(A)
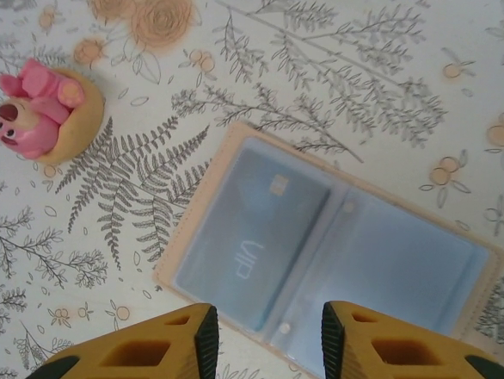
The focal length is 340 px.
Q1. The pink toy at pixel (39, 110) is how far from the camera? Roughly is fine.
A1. 190 millimetres.

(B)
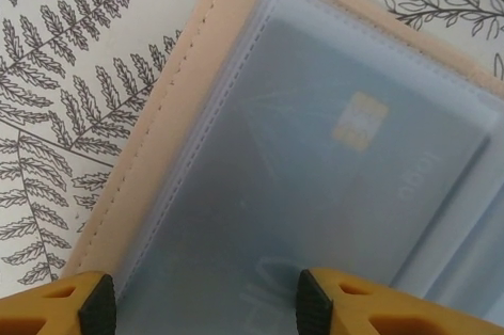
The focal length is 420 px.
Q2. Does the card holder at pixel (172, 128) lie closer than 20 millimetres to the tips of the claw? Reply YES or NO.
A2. NO.

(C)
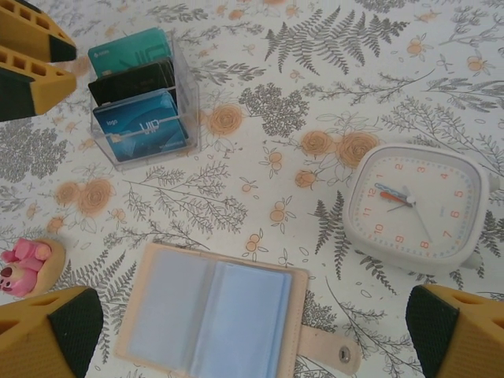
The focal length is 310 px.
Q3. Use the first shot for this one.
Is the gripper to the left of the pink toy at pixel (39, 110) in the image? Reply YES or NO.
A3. NO.

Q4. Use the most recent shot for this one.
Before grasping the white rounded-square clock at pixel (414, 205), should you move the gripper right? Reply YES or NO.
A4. YES.

